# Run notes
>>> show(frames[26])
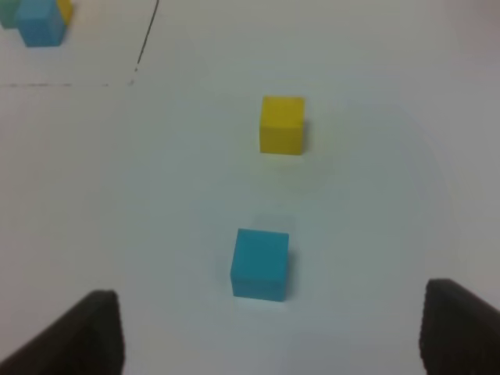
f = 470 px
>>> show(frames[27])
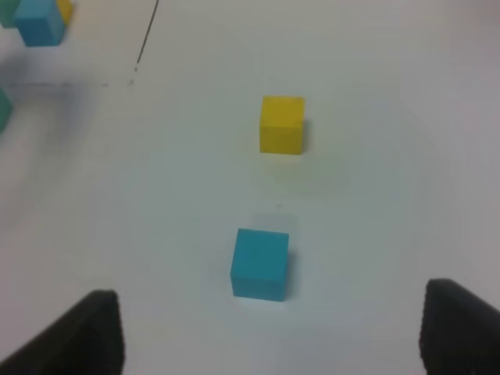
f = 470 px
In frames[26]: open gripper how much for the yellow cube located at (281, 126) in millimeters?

39mm

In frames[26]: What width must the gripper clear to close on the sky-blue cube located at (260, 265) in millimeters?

40mm

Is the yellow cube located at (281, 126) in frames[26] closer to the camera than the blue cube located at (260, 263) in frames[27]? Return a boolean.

false

